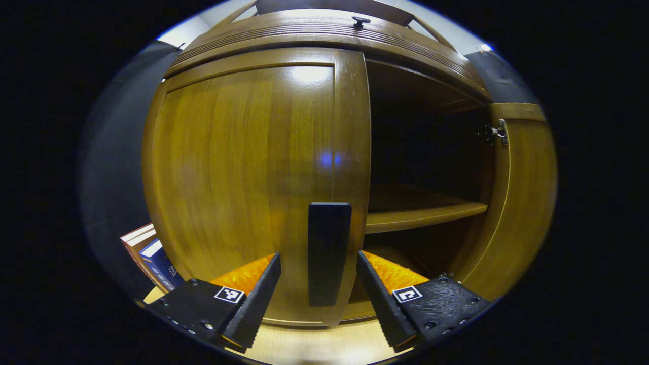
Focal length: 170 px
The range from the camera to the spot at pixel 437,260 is 30.4 centimeters.
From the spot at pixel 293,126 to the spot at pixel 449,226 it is 40.7 centimeters.
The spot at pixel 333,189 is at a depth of 13.5 centimeters.
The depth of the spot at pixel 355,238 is 13.9 centimeters.
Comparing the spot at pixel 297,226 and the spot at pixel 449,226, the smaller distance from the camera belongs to the spot at pixel 297,226.
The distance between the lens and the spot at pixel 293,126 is 12.5 centimeters.
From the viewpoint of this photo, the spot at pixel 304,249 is 14.9 centimeters away.
